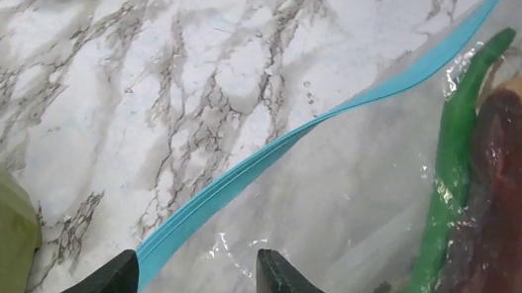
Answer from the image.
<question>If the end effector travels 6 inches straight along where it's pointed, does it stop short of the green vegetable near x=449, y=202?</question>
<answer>no</answer>
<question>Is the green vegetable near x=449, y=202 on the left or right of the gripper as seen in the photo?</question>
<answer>right</answer>
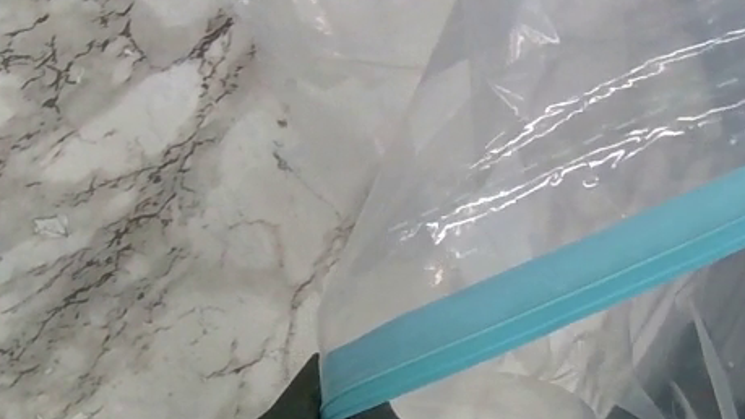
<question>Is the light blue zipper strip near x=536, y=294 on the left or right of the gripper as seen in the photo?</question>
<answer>right</answer>
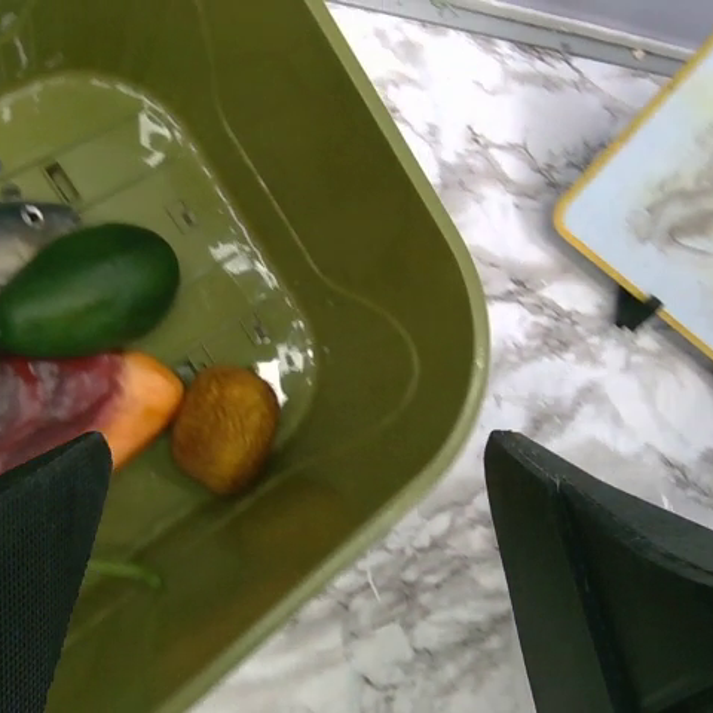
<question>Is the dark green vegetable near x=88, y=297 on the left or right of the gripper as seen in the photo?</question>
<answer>left</answer>
